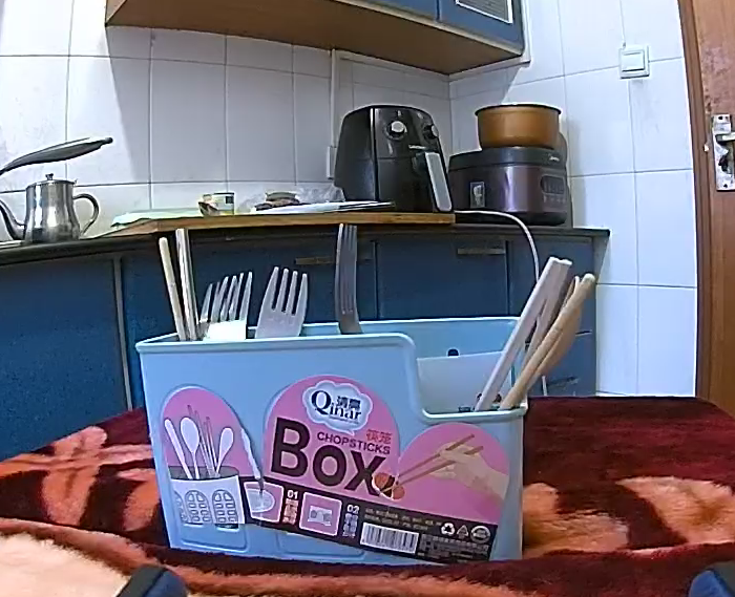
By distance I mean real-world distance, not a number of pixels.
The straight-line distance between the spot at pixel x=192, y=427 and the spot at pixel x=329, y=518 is 8 centimetres.
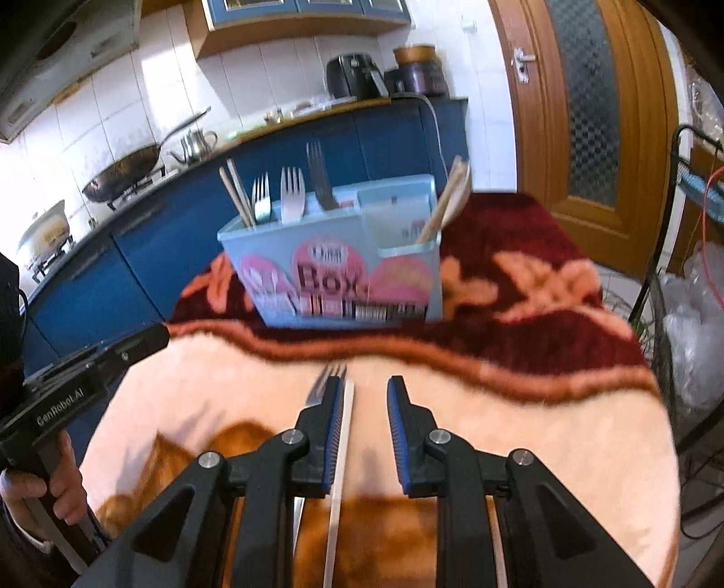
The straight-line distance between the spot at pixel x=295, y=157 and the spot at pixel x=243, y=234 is 68 centimetres.
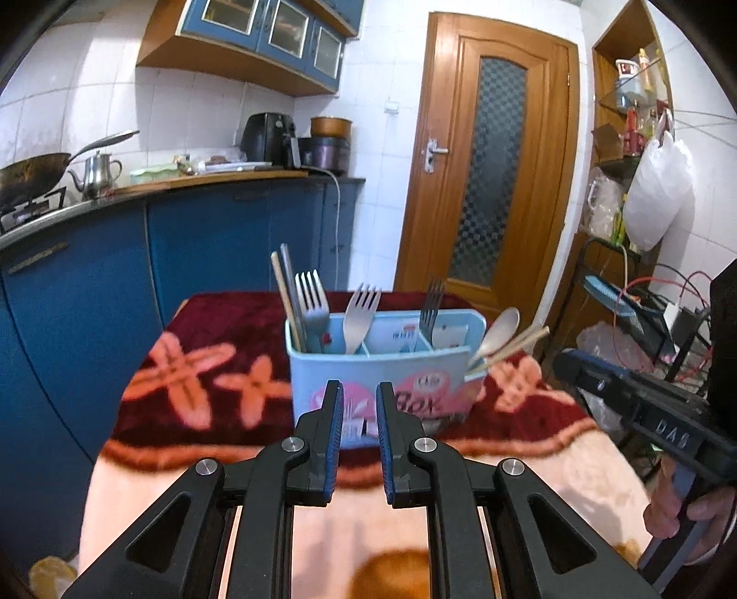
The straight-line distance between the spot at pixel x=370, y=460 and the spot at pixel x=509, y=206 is 143 centimetres.
